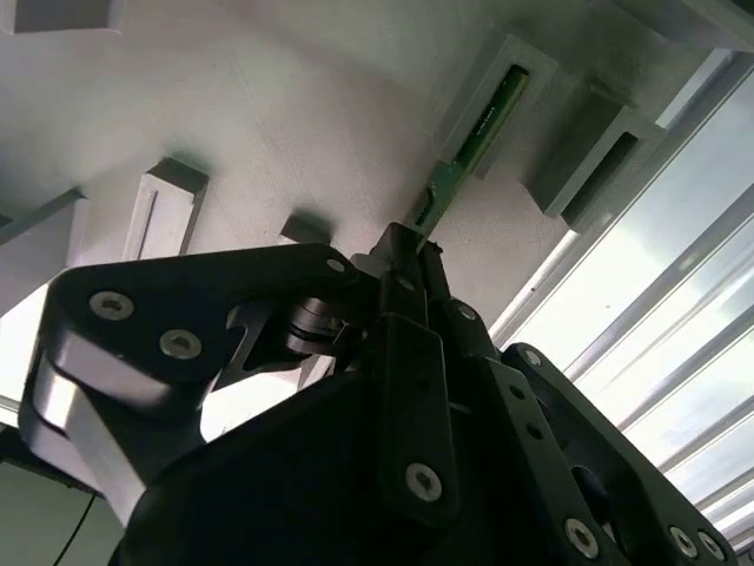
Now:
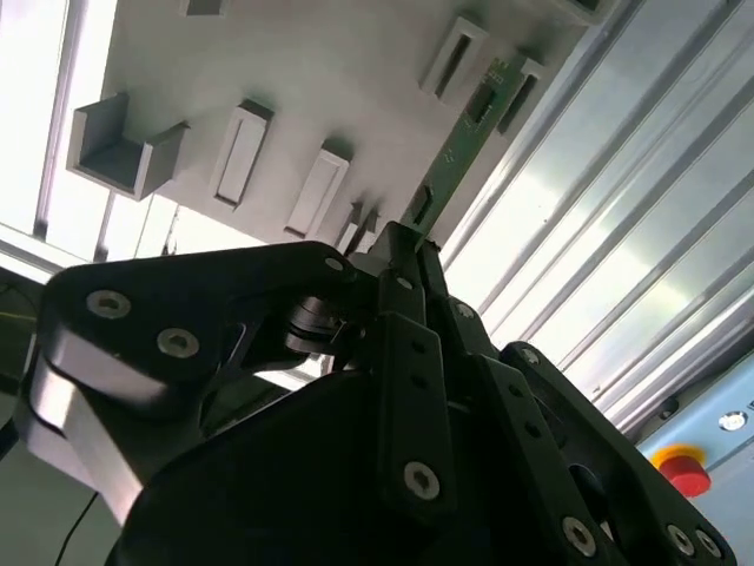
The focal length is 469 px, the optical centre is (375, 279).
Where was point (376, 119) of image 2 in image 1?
[366, 189]
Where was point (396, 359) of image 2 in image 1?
on the gripper
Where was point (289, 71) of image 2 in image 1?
[228, 116]
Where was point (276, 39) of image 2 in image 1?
[204, 67]
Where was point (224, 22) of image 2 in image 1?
[120, 43]
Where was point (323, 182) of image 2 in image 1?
hidden
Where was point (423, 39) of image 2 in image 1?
[441, 69]
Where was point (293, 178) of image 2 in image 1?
hidden
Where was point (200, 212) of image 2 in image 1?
hidden
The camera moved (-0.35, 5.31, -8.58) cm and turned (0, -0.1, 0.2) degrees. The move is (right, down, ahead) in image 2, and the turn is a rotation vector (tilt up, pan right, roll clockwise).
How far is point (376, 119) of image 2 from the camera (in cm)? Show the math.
Match in image 1: (366, 189)
Lens distortion: small
Corrected for the turn = (366, 189) rotated by (0, 0.1, -0.2) degrees = (367, 189)
Parallax in y = 189 - 119 = 70 px
Pixels from centre = 189 - 279 = -90 px
Depth = (focal length * move down - pixels from centre * move ahead) / parallax = (469 * 5.31 - (-90) * (-8.58)) / 70 = (2490.39 - 772.2) / 70 = 1718.19 / 70 = 24.5 cm
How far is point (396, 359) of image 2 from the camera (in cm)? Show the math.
Match in image 1: it moves with the camera, so can't triangulate
Estimated depth ≈ 8.7 cm
